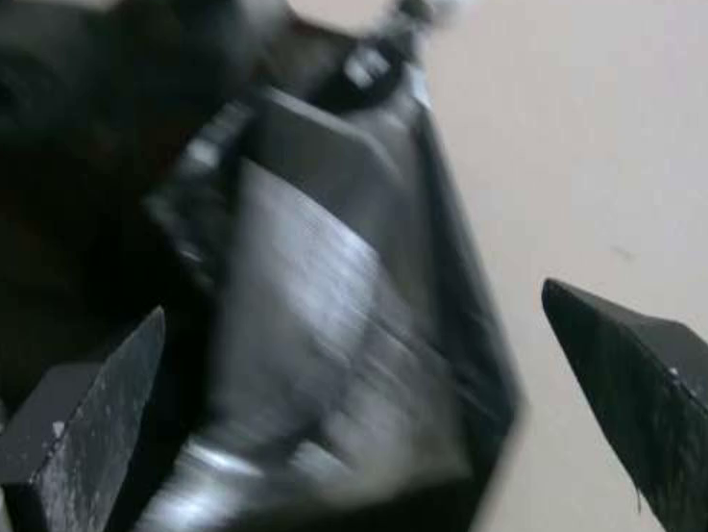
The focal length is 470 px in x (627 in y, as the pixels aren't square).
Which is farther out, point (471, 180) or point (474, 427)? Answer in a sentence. Point (471, 180) is further.
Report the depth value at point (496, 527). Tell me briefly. Somewhere near 11.1 inches.
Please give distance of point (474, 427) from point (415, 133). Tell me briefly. About 5.4 inches apart.
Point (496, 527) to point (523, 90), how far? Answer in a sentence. The distance is about 8.0 inches.
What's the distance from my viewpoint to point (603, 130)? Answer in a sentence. I'd estimate 11.4 inches.
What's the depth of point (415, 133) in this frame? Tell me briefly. Approximately 11.8 inches.
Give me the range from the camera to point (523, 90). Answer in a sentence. That's 12.2 inches.
